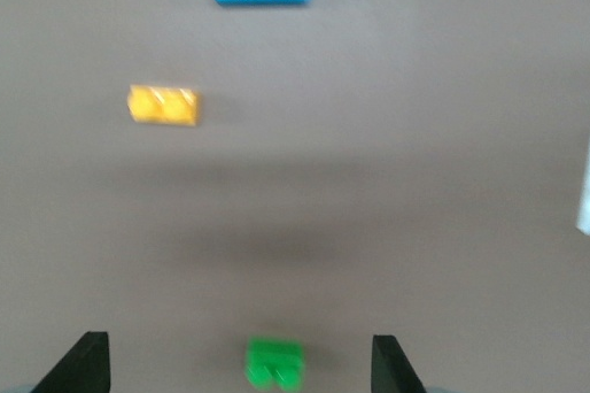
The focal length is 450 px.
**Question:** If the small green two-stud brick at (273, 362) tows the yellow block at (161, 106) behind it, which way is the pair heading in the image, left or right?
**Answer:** Right.

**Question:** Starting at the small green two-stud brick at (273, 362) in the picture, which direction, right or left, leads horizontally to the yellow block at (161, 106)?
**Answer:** Left.

